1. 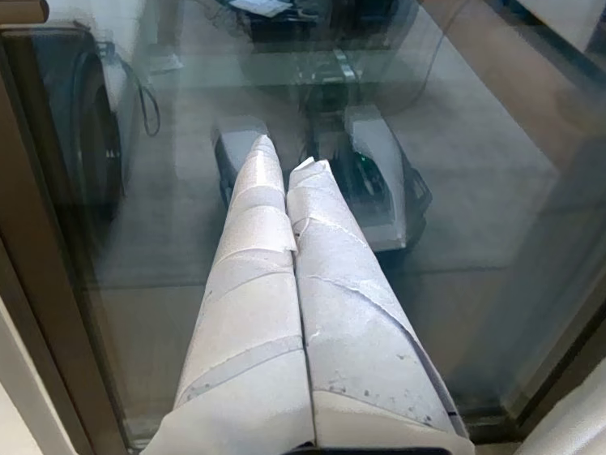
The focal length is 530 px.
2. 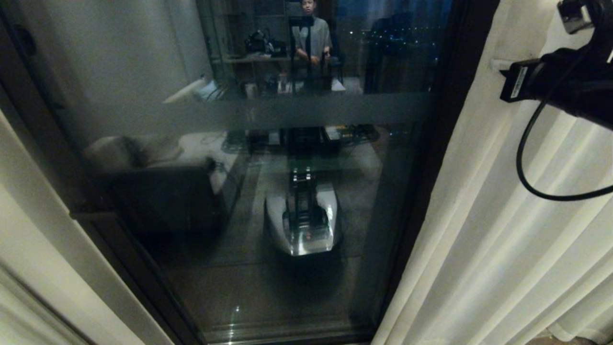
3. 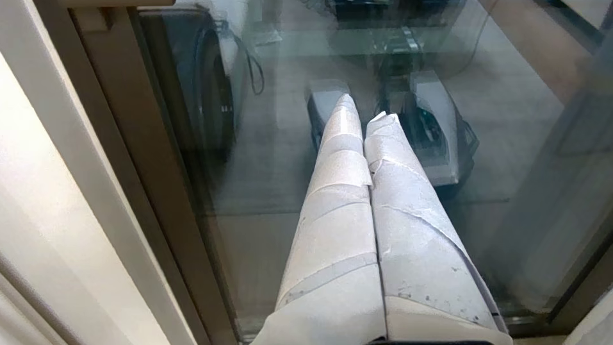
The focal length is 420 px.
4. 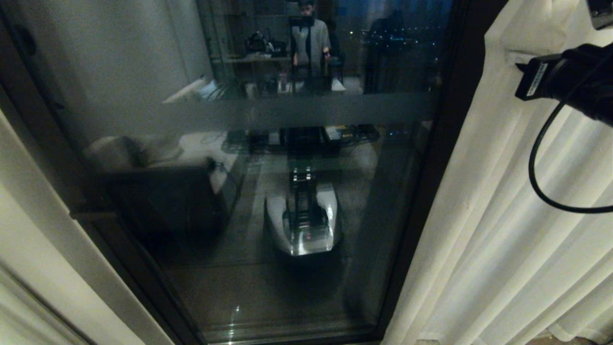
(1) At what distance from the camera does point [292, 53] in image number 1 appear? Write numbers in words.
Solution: Fifty-nine centimetres.
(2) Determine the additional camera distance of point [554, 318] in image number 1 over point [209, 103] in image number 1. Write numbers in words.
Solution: Forty-five centimetres.
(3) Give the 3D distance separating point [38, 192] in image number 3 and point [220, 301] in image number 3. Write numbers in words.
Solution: Sixty centimetres.
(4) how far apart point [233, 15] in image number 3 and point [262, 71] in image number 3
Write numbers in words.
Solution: Nine centimetres.
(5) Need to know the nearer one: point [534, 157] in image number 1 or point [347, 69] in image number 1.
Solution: Point [347, 69] in image number 1.
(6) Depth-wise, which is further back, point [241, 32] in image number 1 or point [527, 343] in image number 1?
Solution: Point [527, 343] in image number 1.
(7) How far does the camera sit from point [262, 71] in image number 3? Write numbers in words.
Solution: Sixty-two centimetres.
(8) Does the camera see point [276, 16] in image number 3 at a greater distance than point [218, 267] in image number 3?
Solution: No.
